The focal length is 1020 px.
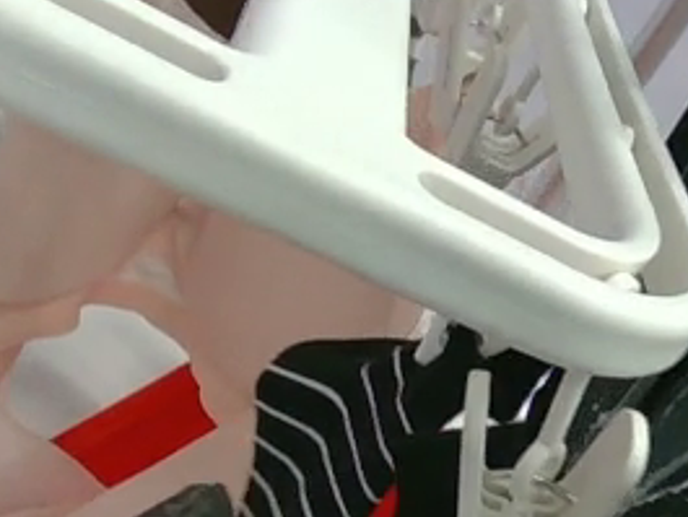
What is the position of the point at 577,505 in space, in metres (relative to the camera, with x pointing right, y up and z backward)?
(0.045, -0.048, -0.189)

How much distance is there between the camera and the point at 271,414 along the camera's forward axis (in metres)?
0.251

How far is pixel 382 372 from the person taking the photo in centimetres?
24.3

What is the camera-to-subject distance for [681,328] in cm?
14.2

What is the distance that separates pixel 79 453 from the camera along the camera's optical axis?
0.505m

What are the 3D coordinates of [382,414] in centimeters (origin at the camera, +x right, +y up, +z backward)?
(0.9, -3.7, -24.0)

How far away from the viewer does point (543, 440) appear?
0.654 ft

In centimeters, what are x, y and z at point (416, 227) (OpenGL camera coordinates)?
(1.0, 0.4, -13.6)

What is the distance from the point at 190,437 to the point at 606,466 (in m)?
0.423

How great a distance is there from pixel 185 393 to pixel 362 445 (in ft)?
1.122

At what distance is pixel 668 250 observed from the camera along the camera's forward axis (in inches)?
6.28

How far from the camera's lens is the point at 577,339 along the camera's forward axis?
0.458 ft

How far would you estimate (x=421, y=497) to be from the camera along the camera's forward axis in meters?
0.228

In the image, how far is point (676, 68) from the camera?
801mm
